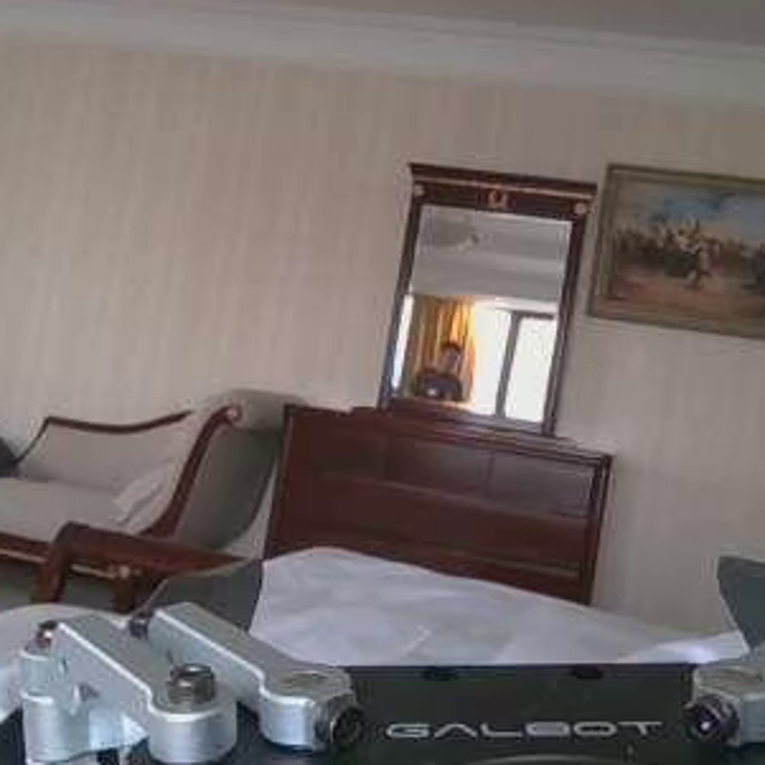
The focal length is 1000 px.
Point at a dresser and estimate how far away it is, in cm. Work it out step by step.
Pixel: (397, 486)
Opposite edges: (277, 475), (601, 523)
Size in pixels = √((601 − 277)² + (523 − 475)²) = 328 px
Physical size ≈ 109.8 cm
Distance from the camera = focal length × physical size ÷ size in pixels = 1000 × 109.8 ÷ 328 = 334.8 cm
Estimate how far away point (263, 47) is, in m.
4.010
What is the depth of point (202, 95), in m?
4.038
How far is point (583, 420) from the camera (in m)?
3.676
